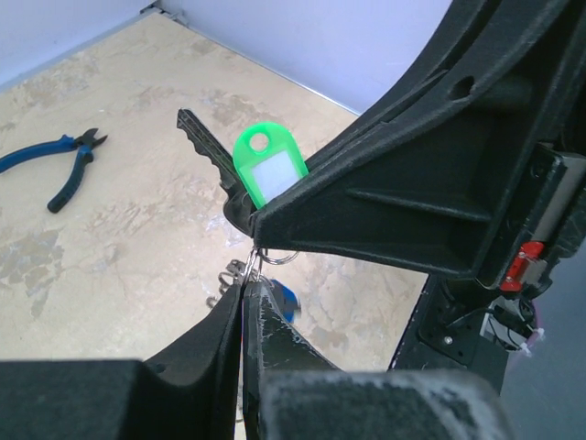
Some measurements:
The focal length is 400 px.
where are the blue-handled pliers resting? The pliers are lying on the tabletop.
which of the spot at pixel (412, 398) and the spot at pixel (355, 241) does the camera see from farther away the spot at pixel (355, 241)
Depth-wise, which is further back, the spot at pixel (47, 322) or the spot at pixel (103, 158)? the spot at pixel (103, 158)
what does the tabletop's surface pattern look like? beige with worn, blotchy patches
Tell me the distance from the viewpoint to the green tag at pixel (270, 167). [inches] 5.3 inches
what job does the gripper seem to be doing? picking up keys
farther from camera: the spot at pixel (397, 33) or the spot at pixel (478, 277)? the spot at pixel (397, 33)
